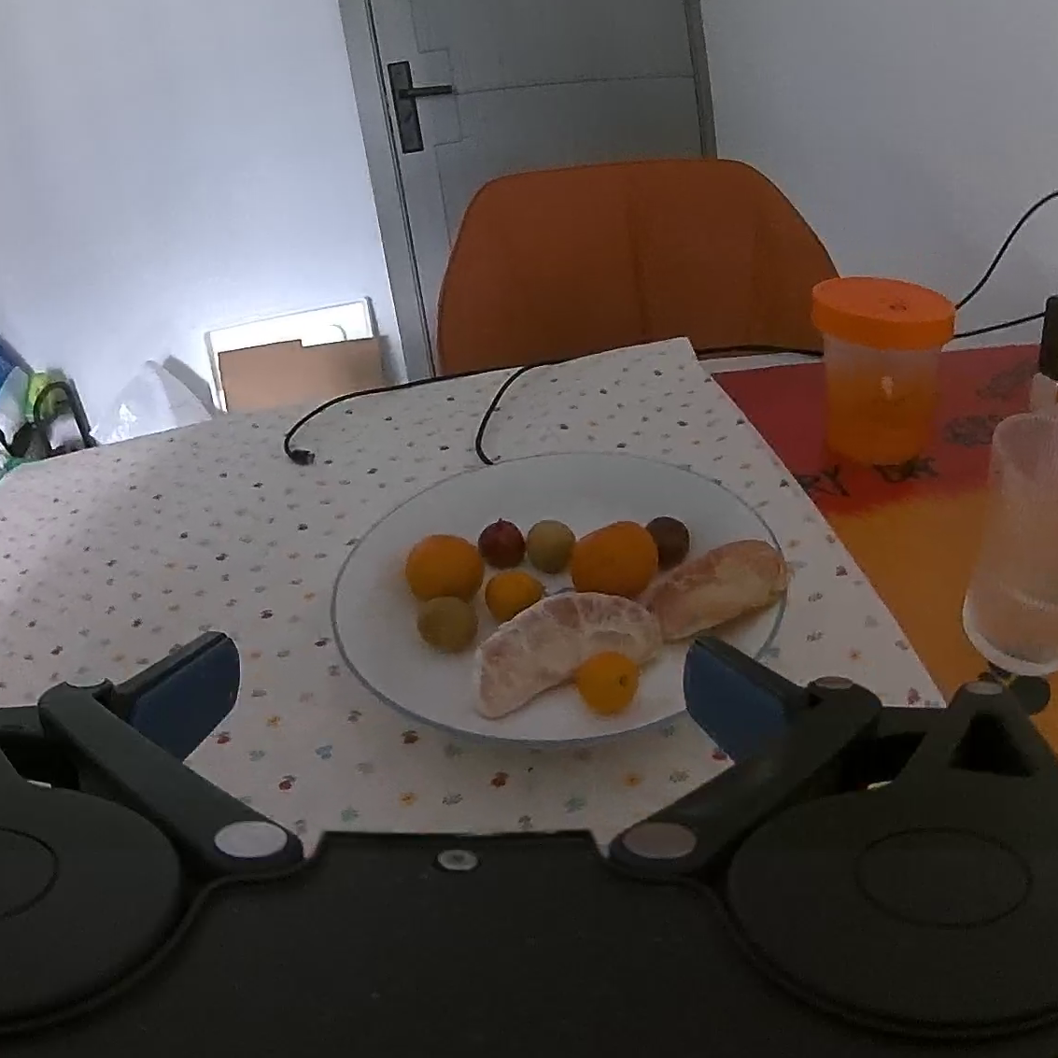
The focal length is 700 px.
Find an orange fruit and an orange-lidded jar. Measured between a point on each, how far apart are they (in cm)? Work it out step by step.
Orange fruit: at (616, 557), depth: about 31.6 cm
Orange-lidded jar: at (886, 330), depth: about 35.8 cm
Offset across the image: about 22.4 cm
Depth offset = 35.8 - 31.6 = 4.2 cm
Total distance = sqrt(offset across the image^2 + depth offset^2) = sqrt(22.4^2 + 4.2^2) = 22.8 cm
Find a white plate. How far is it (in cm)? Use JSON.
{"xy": [580, 490], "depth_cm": 38.9}
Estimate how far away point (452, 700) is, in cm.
28.5
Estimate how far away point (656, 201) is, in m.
0.77
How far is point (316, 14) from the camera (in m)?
1.43
